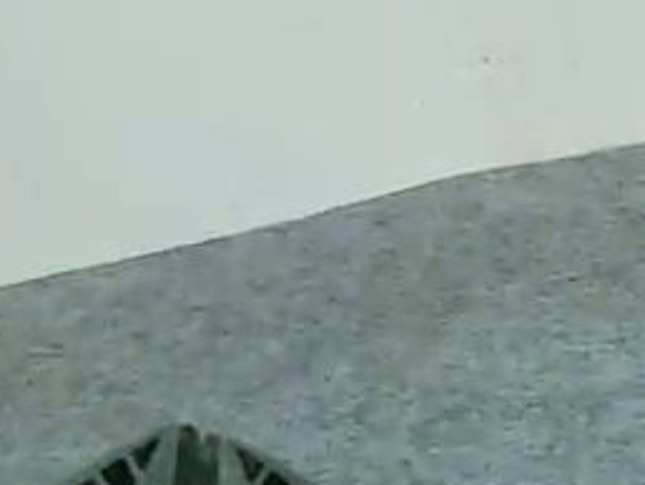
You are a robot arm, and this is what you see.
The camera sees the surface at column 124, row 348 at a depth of 0.428 m.
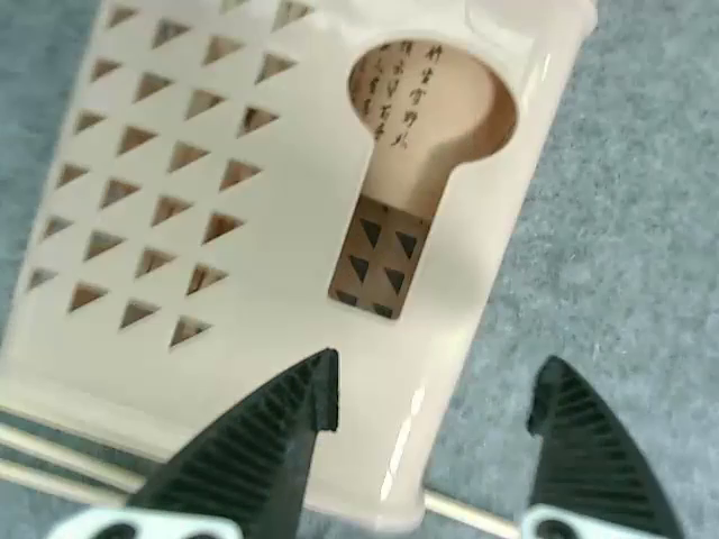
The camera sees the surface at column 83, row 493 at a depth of 0.218 m.
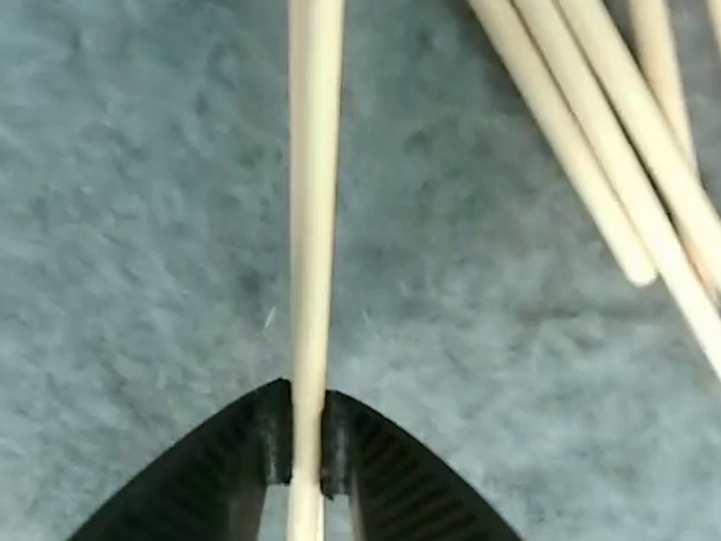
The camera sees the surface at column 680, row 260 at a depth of 0.130 m.
